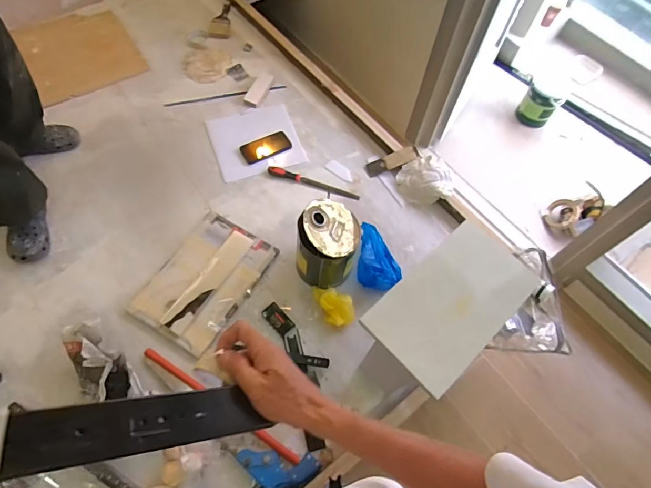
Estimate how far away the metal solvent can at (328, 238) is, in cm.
111.4
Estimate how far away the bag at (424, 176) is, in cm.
134.6
